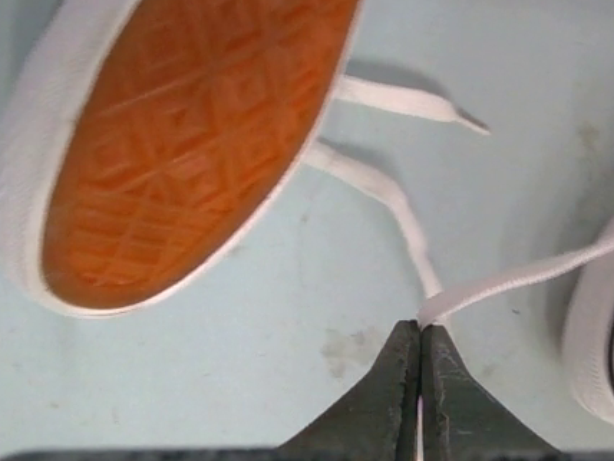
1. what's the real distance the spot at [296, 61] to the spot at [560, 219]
~0.144 meters
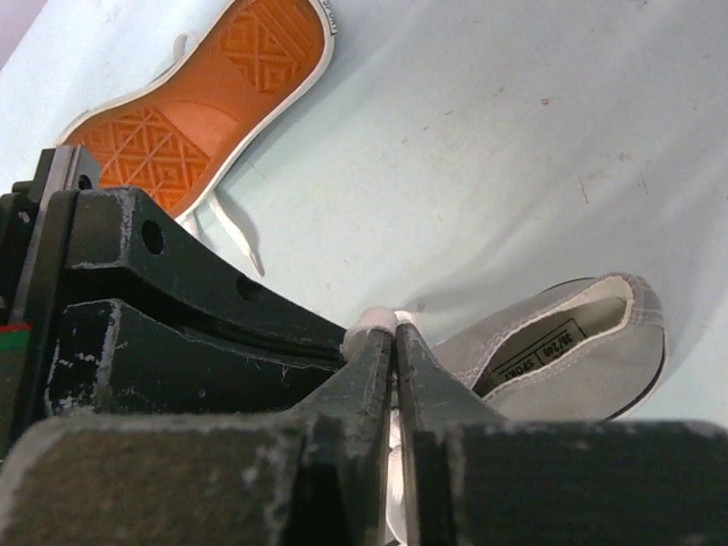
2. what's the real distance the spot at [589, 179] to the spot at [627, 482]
~0.251 meters
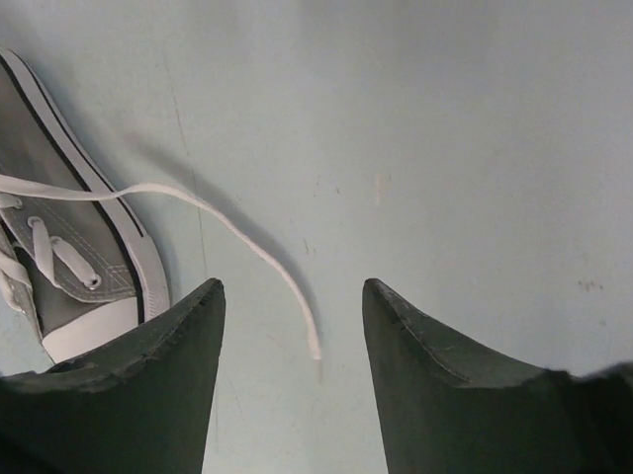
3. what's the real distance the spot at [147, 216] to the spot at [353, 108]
~0.149 meters
